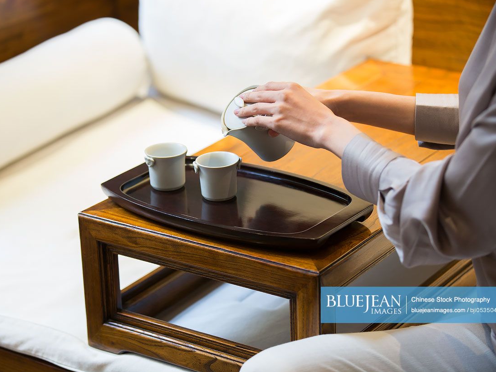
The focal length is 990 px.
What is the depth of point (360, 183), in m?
1.248
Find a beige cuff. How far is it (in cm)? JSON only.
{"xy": [364, 166], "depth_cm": 123.2}
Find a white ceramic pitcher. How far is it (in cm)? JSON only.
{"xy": [254, 134], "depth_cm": 137.3}
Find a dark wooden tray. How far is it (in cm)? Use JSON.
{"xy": [250, 209], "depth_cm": 138.0}
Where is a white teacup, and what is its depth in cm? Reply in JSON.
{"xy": [166, 165], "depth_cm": 142.3}
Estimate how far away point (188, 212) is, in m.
1.366
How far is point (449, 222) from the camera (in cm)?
115.3
